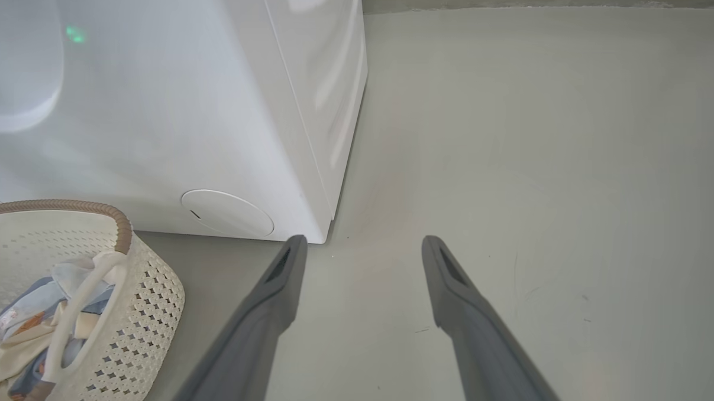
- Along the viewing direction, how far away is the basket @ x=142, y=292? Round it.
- 29 cm, roughly.
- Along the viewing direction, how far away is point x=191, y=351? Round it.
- 33 cm, roughly.
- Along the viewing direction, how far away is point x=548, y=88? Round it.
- 52 cm, roughly.
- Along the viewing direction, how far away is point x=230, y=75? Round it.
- 18 cm, roughly.
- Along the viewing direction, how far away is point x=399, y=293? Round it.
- 34 cm, roughly.
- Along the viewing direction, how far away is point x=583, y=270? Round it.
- 33 cm, roughly.
